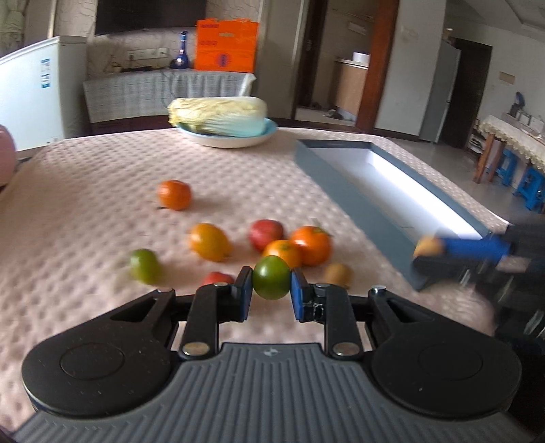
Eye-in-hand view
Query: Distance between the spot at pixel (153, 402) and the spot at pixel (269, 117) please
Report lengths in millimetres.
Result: 2387 mm
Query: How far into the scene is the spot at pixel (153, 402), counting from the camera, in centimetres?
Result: 3.8 cm
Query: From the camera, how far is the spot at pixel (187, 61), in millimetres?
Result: 1636 mm
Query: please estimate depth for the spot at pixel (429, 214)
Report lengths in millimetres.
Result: 352 mm
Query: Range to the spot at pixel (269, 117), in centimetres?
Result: 223.7 cm
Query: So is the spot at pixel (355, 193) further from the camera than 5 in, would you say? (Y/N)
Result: Y
